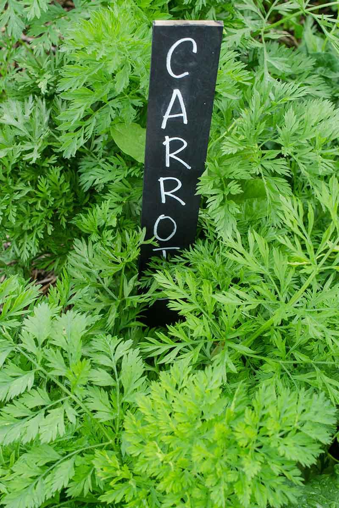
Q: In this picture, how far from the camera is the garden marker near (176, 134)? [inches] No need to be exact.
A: approx. 27 inches
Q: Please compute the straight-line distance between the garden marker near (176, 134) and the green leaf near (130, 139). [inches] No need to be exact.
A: approx. 4 inches
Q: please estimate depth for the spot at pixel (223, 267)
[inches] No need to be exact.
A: approx. 28 inches
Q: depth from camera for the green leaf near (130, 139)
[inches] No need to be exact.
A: approx. 30 inches
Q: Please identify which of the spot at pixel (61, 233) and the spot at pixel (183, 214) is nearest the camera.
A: the spot at pixel (183, 214)
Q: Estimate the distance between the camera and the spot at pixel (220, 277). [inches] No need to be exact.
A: approx. 28 inches
